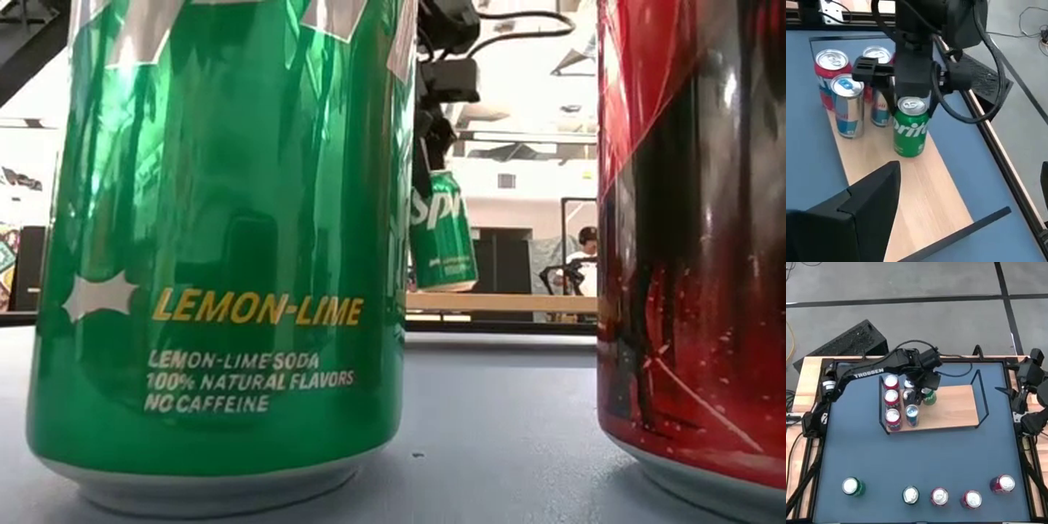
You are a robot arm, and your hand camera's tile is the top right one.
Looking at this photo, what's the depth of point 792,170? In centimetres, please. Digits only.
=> 49.9
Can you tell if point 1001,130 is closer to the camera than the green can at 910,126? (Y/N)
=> N.
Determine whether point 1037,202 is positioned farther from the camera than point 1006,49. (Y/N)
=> N.
